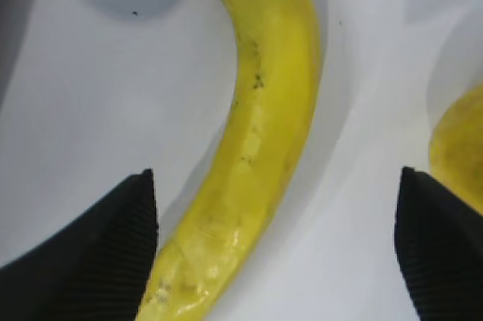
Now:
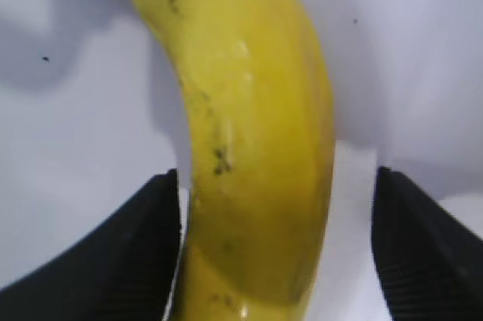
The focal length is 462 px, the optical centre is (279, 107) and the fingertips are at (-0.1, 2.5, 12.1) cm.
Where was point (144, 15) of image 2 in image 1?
out of view
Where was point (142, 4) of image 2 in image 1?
out of view
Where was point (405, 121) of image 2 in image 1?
[364, 92]
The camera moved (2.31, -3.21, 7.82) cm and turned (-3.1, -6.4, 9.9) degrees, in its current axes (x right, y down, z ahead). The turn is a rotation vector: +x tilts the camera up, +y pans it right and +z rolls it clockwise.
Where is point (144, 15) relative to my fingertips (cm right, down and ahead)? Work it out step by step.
In image 1: out of view, so can't triangulate
Depth ≈ 10.4 cm
Right of the camera = (x - centre x) × depth / focal length = (144 - 279) × 10.4 / 462 = -3.0 cm
Down from the camera = (y - centre y) × depth / focal length = (15 - 107) × 10.4 / 462 = -2.1 cm
Offset = (right, down, depth) - fingertips = (-3.0, -2.1, 10.4) - (-0.1, 2.5, 12.1) = (-2.9, -4.6, -1.7) cm
Between the fingers? no
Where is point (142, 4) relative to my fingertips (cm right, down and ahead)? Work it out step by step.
In image 1: out of view, so can't triangulate
Depth ≈ 10.2 cm
Right of the camera = (x - centre x) × depth / focal length = (142 - 279) × 10.2 / 462 = -3.0 cm
Down from the camera = (y - centre y) × depth / focal length = (4 - 107) × 10.2 / 462 = -2.3 cm
Offset = (right, down, depth) - fingertips = (-3.0, -2.3, 10.2) - (-0.1, 2.5, 12.1) = (-2.9, -4.8, -1.9) cm
Between the fingers? no
